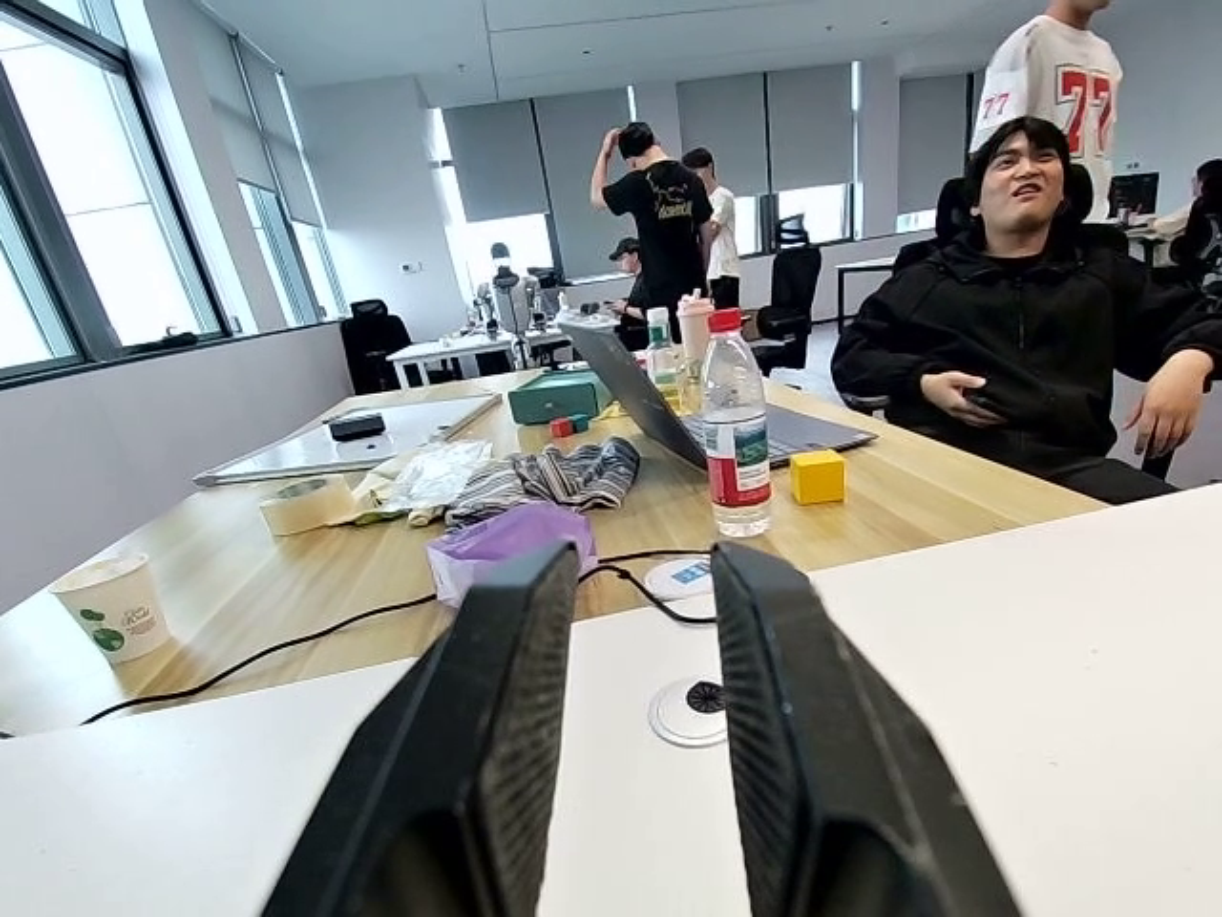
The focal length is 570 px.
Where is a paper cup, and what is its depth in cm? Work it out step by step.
Location: (107, 597)
Edge pixels: (95, 562), (123, 659)
Size in pixels = √((123 − 95)² + (659 − 562)²) = 101 px
True size ≈ 9.4 cm
Depth = focal length × true size / size in pixels = 570 × 9.4 / 101 = 53.0 cm
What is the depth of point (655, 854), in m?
0.275
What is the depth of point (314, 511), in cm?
81.3
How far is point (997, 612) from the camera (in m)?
0.405
